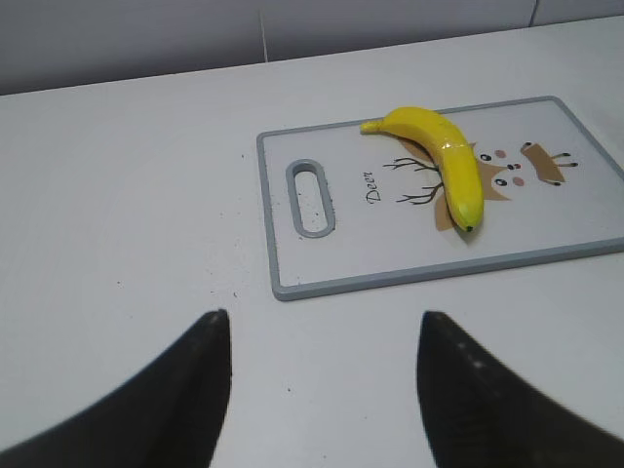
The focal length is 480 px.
### What's the distance between the gripper's fingertips and the banana @ column 425, row 127?
16.7 in.

### How far forward of the tool tip is the board @ column 369, row 224, along the tool axis?
13.0 in.

### gripper axis vs the board @ column 369, row 224: inside 2 in?
No.

